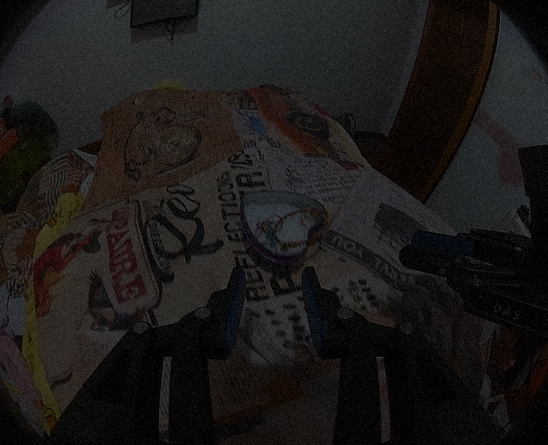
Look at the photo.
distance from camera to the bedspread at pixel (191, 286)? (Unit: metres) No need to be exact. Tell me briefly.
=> 0.19 m from the camera.
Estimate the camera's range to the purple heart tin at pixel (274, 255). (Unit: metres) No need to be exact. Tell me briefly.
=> Close to 0.19 m.
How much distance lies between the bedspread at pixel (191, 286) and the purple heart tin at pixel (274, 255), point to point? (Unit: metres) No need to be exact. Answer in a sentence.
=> I get 0.09 m.
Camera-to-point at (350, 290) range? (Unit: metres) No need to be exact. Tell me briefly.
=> About 0.20 m from the camera.
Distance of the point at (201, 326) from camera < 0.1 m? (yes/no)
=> yes
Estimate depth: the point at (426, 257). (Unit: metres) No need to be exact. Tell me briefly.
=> Roughly 0.12 m from the viewpoint.
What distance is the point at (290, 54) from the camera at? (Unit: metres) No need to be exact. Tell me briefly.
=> Estimated at 1.10 m.
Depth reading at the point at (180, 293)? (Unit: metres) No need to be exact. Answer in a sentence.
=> It's 0.19 m away.
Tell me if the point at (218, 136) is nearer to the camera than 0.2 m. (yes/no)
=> no
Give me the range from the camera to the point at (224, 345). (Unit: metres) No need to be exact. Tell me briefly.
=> Around 0.06 m.
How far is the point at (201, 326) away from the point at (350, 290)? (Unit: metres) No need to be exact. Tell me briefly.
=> About 0.18 m apart.
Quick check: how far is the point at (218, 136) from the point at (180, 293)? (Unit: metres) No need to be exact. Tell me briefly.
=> Roughly 0.39 m in a straight line.
